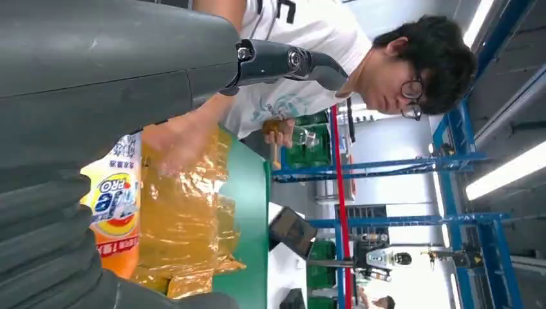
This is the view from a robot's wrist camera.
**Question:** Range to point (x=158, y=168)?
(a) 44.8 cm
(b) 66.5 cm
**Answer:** (a)

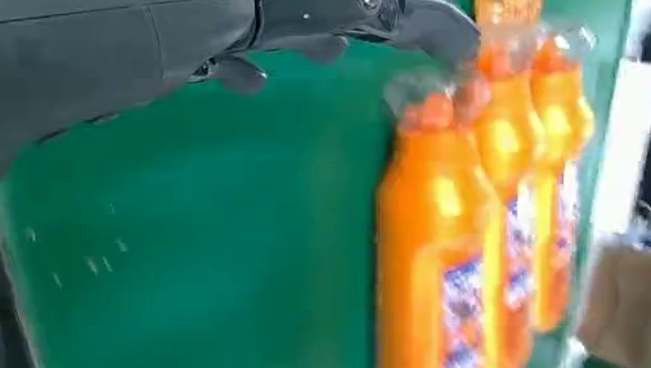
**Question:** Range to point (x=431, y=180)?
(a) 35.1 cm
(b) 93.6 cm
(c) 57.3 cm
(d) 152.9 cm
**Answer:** (a)

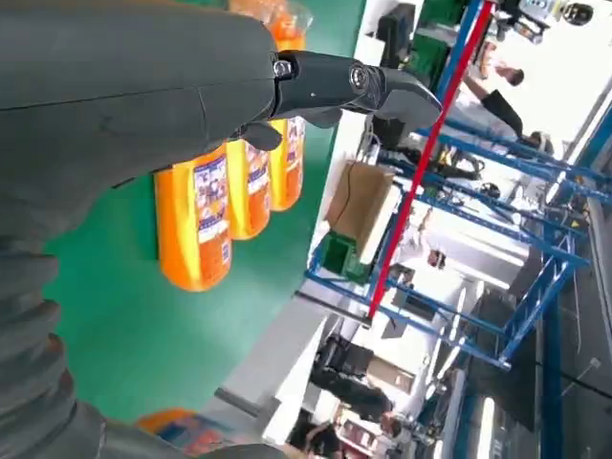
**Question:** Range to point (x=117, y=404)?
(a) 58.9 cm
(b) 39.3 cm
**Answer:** (a)

